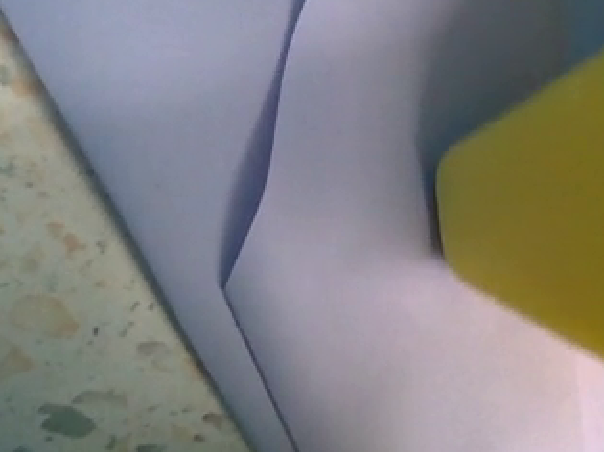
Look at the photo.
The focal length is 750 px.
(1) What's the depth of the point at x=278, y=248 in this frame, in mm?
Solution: Depth: 86 millimeters.
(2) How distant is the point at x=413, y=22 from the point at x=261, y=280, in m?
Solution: approx 0.04 meters
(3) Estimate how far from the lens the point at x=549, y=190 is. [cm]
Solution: Roughly 7 centimeters.
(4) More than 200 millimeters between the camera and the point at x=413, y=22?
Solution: no
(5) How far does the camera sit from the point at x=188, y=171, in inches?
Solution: 3 inches from the camera.
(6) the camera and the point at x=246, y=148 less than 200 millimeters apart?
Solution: yes
